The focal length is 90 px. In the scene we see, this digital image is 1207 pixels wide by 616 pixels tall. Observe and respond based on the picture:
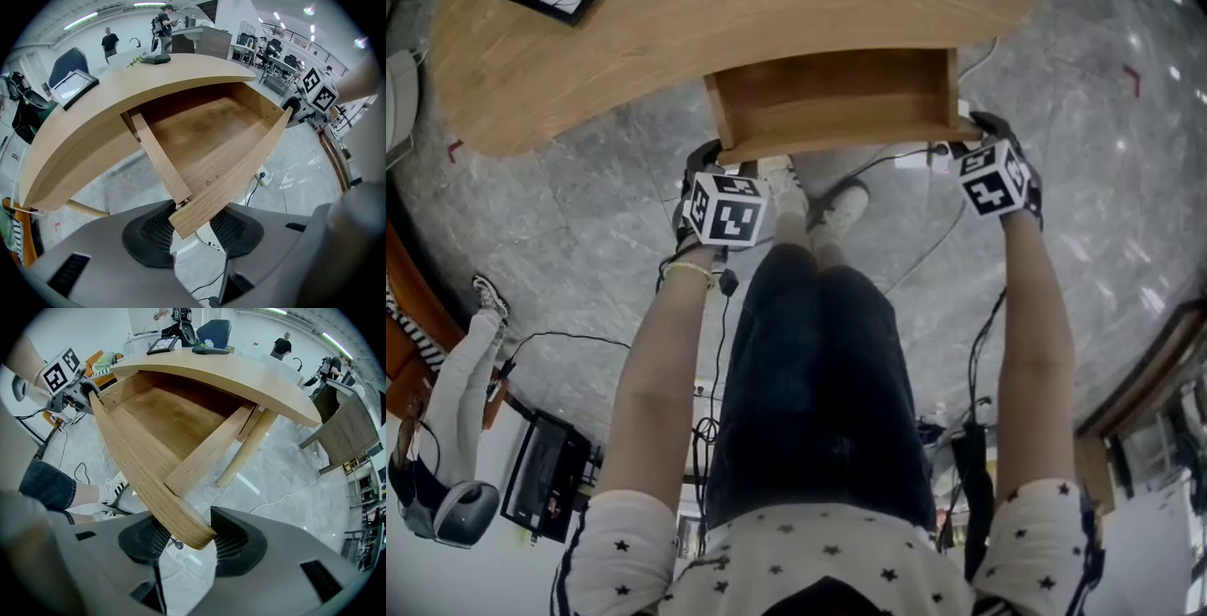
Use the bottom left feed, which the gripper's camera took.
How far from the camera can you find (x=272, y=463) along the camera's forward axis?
534 millimetres

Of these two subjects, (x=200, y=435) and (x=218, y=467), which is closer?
(x=200, y=435)

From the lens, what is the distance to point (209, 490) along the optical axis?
46.4 centimetres

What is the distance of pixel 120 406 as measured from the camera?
19.8cm

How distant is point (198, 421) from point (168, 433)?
0.202ft

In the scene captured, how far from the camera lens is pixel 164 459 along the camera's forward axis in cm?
14.1

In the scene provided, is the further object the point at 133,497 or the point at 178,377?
the point at 133,497

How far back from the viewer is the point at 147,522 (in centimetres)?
6.5

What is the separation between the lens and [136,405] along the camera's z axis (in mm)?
197

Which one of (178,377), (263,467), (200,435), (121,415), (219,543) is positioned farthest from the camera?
(263,467)

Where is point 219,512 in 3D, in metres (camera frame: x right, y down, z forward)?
(0.028, 0.053, 0.090)

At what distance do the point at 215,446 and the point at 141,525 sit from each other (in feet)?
0.342

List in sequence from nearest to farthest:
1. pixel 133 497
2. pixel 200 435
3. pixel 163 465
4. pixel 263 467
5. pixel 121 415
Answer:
pixel 163 465 → pixel 200 435 → pixel 121 415 → pixel 133 497 → pixel 263 467

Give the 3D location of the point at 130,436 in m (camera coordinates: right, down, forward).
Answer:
(-0.119, -0.049, 0.154)

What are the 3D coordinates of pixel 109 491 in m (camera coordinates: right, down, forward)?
(-0.408, 0.148, 0.350)

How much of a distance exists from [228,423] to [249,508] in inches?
19.66

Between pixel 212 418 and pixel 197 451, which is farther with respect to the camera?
pixel 212 418

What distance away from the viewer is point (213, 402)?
0.193 meters

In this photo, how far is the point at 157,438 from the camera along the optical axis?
153 millimetres

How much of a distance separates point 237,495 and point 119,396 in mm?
642

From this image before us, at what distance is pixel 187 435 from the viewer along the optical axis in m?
0.157

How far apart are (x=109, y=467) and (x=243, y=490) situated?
2.754 ft

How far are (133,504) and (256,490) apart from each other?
683mm
